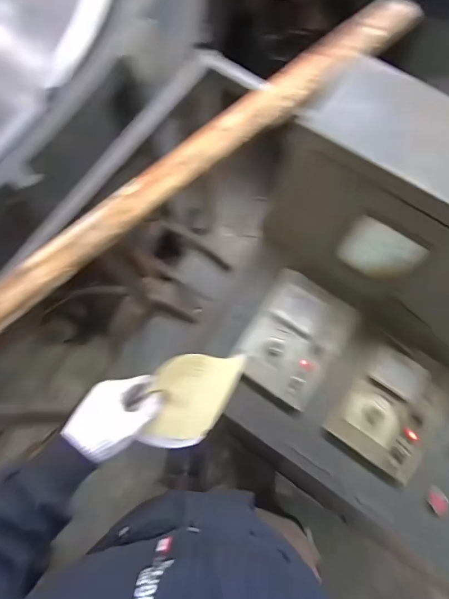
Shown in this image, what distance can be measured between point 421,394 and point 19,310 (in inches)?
26.95

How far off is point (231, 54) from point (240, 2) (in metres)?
0.213

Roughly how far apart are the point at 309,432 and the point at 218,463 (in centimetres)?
76.0

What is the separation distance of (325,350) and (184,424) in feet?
0.972

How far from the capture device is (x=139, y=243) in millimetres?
2181

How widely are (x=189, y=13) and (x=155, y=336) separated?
1.149 metres

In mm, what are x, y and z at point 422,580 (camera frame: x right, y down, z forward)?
(568, 803, 1157)

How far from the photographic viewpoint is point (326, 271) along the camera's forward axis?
28.52 inches

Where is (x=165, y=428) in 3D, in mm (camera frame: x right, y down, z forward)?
(-76, 165, 520)

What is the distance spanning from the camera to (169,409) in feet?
1.696

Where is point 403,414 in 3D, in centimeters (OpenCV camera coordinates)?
(31.4, 20.1, 69.0)

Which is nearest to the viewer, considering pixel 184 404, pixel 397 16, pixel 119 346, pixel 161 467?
pixel 184 404

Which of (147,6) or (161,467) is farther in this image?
(161,467)

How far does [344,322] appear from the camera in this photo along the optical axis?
2.356ft

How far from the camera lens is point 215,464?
53.28 inches

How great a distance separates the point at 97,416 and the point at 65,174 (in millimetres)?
775

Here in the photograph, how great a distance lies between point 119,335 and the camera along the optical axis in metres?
1.810

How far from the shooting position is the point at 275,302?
28.17 inches

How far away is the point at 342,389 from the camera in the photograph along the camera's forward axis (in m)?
0.697

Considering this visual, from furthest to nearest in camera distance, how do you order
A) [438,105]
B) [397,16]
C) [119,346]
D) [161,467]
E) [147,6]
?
1. [119,346]
2. [161,467]
3. [147,6]
4. [397,16]
5. [438,105]

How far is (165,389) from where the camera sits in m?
0.501

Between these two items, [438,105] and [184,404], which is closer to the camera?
[184,404]

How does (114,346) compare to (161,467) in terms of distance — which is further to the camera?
(114,346)
